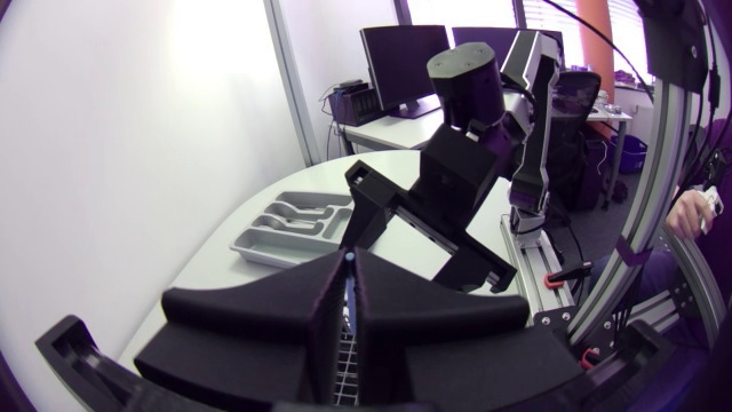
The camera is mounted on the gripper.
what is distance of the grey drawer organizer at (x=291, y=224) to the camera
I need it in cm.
I'd say 70.8 centimetres.
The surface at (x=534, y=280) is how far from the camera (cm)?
The surface at (x=534, y=280) sits about 36.2 centimetres away.
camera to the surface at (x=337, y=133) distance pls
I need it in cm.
Estimated at 164.8 centimetres.
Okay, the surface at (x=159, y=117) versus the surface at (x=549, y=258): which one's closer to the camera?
The surface at (x=549, y=258) is in front.
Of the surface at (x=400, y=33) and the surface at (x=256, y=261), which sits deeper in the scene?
The surface at (x=400, y=33) is farther.
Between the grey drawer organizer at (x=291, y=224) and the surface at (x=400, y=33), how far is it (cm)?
They're about 117.7 centimetres apart.
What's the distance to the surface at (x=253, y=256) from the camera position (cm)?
60.3 centimetres.
